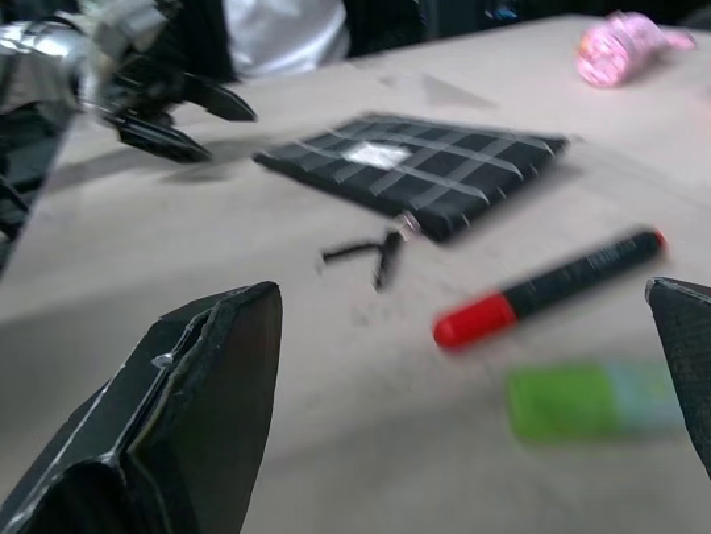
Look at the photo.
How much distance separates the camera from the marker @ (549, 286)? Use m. That's 0.226 m.
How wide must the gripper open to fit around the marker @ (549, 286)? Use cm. It's about 1.5 cm across.
